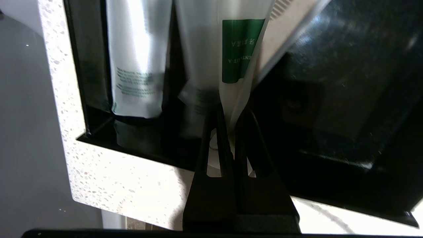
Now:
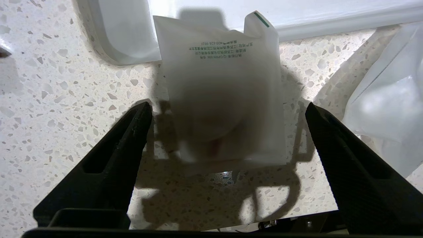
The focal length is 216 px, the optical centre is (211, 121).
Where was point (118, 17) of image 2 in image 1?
out of view
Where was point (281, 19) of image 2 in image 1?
out of view
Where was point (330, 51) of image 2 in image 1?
out of view
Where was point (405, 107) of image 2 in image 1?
out of view
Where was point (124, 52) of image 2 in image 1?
out of view
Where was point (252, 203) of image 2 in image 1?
out of view
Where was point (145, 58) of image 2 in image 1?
out of view
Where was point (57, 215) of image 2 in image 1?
on the gripper
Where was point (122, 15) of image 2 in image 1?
out of view
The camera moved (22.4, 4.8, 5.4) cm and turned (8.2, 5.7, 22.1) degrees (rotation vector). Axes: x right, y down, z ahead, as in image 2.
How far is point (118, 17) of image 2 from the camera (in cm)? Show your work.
In image 1: out of view, so can't triangulate
Depth by eye ≈ 11.3 cm
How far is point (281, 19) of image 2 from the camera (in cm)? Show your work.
In image 1: out of view, so can't triangulate
Depth by eye ≈ 11.8 cm
